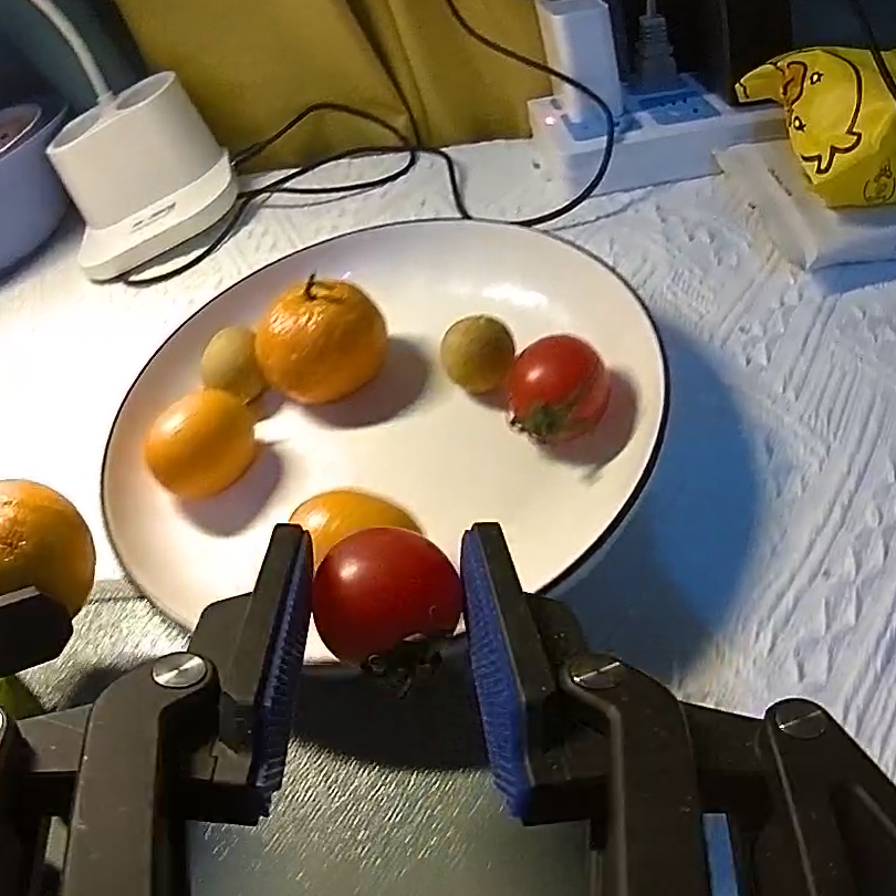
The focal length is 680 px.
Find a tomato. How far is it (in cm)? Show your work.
Pixel: (556, 386)
Edge pixels: (554, 335), (562, 440)
Apparent size = √((562 − 554)² + (440 − 335)²) = 105 px
Real size ≈ 3.0 cm
Depth = focal length × real size ÷ apparent size = 680 × 3.0 ÷ 105 = 19.4 cm
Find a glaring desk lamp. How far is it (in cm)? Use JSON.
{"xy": [145, 172], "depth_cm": 37.0}
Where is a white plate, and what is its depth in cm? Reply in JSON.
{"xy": [415, 441], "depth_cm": 21.4}
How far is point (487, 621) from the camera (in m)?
0.097
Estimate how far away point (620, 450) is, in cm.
18.2
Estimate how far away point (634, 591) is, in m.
0.163
